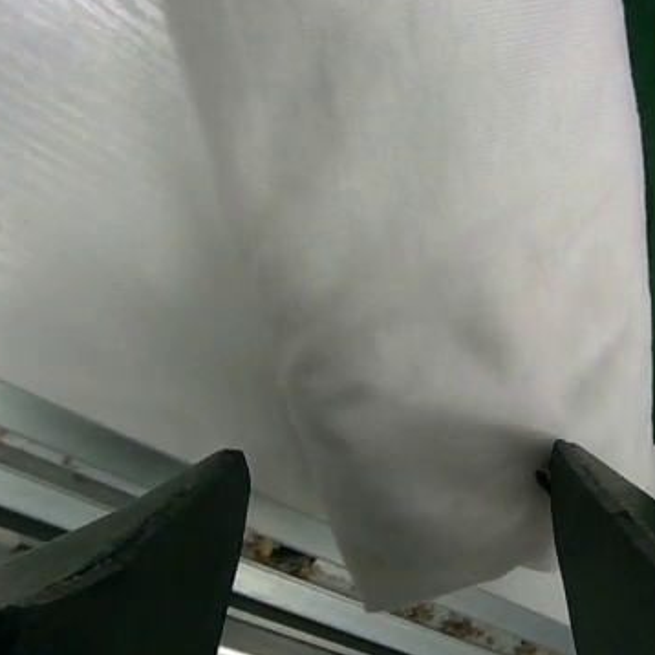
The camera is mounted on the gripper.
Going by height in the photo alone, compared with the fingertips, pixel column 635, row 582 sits lower.
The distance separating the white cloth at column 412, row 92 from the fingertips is 0.073 meters.
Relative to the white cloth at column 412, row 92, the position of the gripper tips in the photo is lower.
